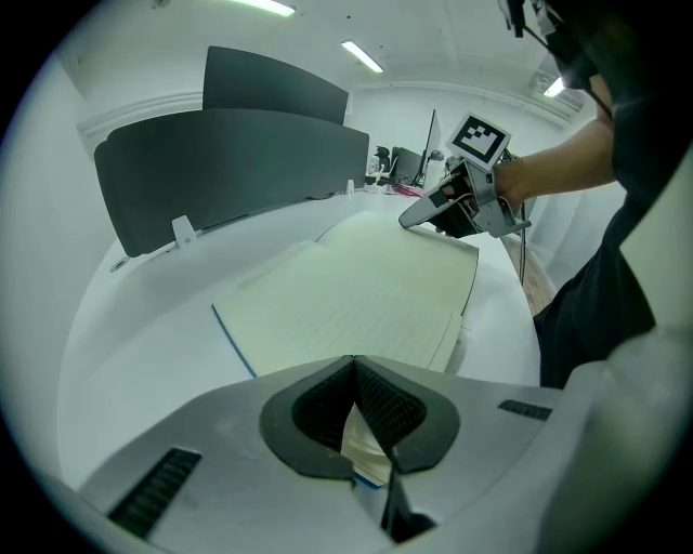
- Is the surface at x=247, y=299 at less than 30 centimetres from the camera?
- Yep
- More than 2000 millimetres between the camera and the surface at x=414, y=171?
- Nope
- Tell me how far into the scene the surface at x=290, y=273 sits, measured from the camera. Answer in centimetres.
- Roughly 19.6 centimetres from the viewpoint.
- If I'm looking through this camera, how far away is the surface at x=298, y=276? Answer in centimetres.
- 19.2 centimetres, roughly.
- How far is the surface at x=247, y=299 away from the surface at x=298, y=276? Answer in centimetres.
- ~6.4 centimetres
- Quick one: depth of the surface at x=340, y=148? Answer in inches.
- About 19.2 inches.
